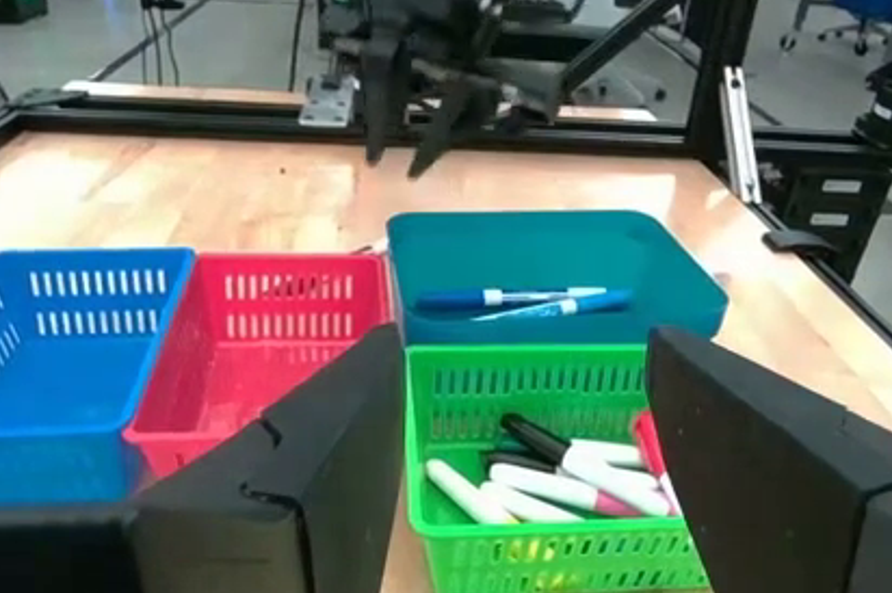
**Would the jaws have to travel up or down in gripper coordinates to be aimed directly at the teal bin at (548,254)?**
In the gripper frame, pointing straight at the teal bin at (548,254) requires the gripper to move down.

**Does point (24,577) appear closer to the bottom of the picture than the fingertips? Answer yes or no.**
Yes.

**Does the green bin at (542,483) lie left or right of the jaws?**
Right, as far as I can tell.

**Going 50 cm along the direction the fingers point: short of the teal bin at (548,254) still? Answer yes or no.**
no

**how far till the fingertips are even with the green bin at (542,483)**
Estimated 163 mm.

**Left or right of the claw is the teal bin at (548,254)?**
For the teal bin at (548,254), it's right.

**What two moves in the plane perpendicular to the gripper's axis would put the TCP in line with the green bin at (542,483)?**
It's 29 mm right and 163 mm down in the gripper's frame.

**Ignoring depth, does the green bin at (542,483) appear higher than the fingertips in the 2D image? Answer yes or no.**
No.

